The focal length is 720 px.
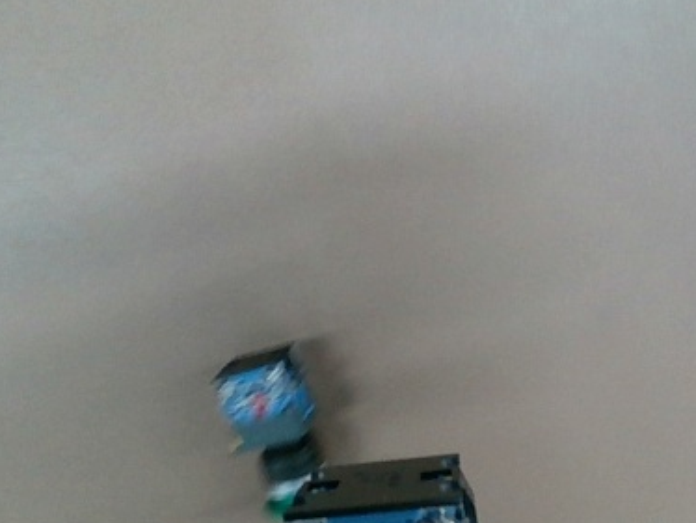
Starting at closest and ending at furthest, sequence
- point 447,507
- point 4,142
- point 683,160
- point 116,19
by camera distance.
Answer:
point 447,507, point 683,160, point 116,19, point 4,142

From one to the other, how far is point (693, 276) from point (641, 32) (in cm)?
11.1

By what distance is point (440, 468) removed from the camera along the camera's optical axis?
0.145 metres

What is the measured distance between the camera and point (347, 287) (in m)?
0.344

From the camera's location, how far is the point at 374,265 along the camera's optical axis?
33.9 centimetres

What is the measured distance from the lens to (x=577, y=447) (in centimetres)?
34.7

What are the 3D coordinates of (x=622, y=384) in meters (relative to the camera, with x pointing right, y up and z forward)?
(0.134, -0.060, 0.334)

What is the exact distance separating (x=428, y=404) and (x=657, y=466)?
121 mm

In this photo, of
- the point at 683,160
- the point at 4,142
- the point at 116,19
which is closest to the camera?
the point at 683,160

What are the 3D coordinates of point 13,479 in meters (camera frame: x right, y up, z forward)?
(-0.178, -0.118, 0.403)

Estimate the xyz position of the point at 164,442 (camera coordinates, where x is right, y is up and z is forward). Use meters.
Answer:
(-0.094, -0.094, 0.383)

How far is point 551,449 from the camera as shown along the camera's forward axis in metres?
0.350

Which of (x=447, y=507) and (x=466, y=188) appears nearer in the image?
(x=447, y=507)

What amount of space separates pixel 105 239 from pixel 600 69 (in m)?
0.238

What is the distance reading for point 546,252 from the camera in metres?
0.324

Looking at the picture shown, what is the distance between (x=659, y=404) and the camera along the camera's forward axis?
0.334m

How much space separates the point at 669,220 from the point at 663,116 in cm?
4.6

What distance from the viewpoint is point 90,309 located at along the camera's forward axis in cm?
36.9

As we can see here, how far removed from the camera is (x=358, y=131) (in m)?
0.324

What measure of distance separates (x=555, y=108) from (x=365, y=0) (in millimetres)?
92

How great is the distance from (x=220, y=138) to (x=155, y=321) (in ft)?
0.317

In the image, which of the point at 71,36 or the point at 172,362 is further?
the point at 172,362
